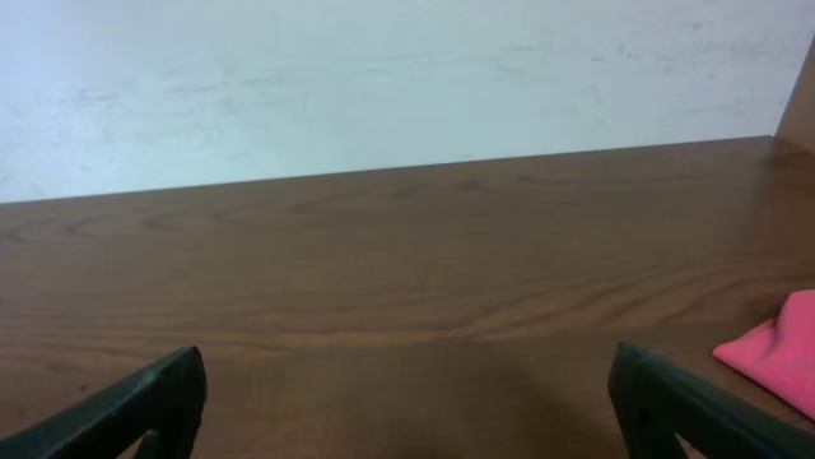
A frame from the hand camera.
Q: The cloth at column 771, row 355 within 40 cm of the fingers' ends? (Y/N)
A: Y.
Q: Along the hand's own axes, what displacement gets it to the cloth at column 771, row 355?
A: Right by 23.3 cm / down by 11.1 cm / forward by 13.3 cm.
